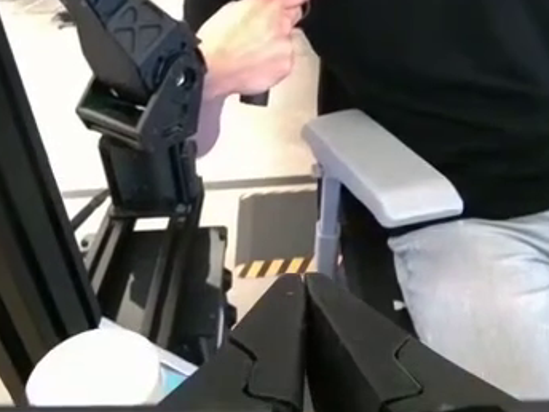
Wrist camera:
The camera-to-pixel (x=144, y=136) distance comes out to 14.0 in.
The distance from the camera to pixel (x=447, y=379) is 2.6 in.
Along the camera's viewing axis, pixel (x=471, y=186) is 23.7 in out.
